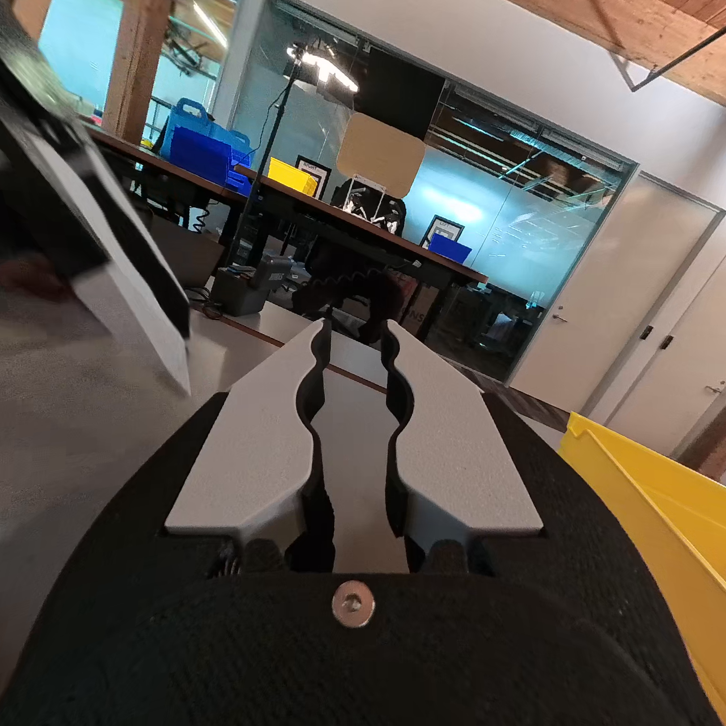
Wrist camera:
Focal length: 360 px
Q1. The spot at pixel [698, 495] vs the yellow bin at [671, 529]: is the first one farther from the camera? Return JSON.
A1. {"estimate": true}

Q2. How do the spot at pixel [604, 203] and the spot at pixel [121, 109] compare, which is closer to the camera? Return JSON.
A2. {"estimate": "spot at pixel [121, 109]"}

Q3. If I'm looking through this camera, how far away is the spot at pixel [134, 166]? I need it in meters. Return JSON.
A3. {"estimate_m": 1.63}

